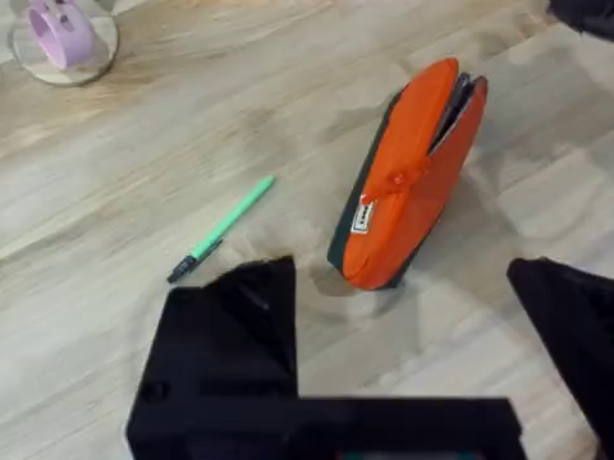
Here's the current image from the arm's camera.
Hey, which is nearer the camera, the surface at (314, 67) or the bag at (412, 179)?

the bag at (412, 179)

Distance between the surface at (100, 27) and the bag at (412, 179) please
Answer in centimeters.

approx. 35.4 cm

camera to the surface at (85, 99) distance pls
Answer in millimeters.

approx. 472 mm

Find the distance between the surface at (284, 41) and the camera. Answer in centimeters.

approx. 50.6 cm

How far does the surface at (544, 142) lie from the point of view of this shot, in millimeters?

approx. 518 mm

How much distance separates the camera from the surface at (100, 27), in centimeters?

approx. 47.7 cm

